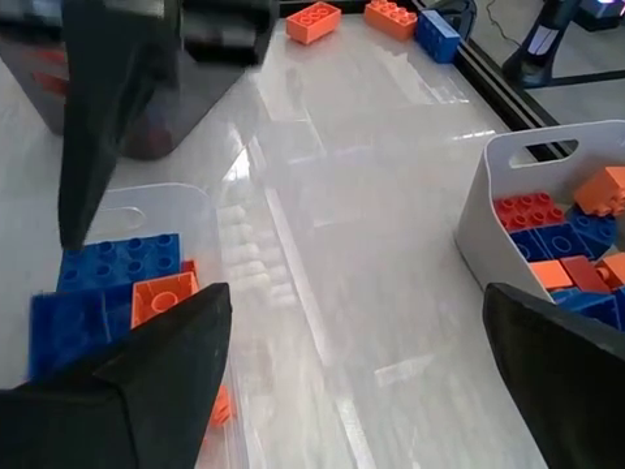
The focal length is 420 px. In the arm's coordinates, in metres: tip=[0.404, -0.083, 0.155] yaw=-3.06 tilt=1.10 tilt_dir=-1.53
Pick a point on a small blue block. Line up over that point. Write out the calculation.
Small blue block: pixel (595, 228)
Going straight down, the gripper lands at: (314, 465)
Offset right in the picture ~ 0.205 m
Offset up in the picture ~ 0.153 m
Picture right, in the arm's axes = (cos(yaw), sin(yaw)) = (cos(-3.06), sin(-3.06)) = (-0.997, -0.082)
Picture up, in the arm's axes = (-sin(yaw), cos(yaw)) = (0.082, -0.997)
Move = offset right * picture right + offset up * picture up = 0.205 * (-0.997, -0.082) + 0.153 * (0.082, -0.997) = (-0.192, -0.169) m
Goal = tip + move = (0.404, -0.083) + (-0.192, -0.169) = (0.212, -0.252) m
Distance to move = sqrt((-0.192)**2 + (-0.169)**2) = 0.256 m
Lined up before the move (within 0.02 m)? 0.256 >= 0.02, so no
